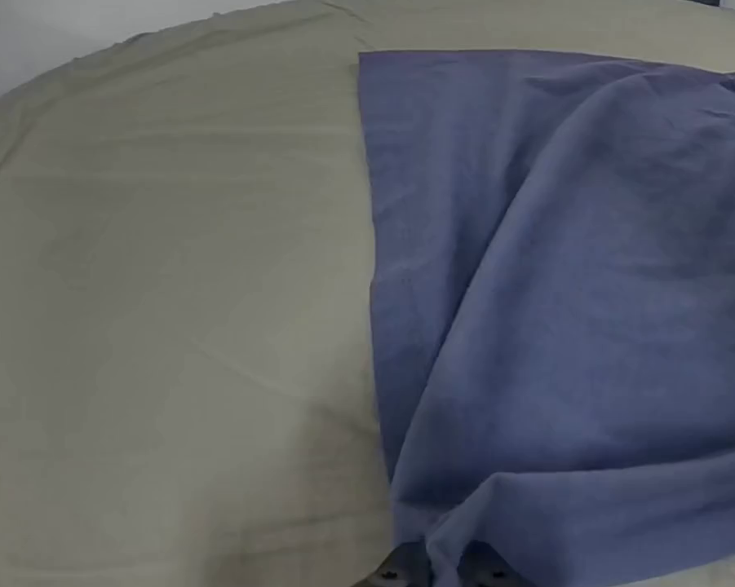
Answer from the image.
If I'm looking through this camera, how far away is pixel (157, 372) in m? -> around 0.199 m
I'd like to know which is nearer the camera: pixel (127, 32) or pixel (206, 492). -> pixel (206, 492)
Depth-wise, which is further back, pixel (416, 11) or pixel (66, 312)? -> pixel (416, 11)
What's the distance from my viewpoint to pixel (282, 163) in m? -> around 0.303 m
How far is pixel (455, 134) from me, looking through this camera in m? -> around 0.292 m
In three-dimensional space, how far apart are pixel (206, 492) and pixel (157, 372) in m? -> around 0.065 m
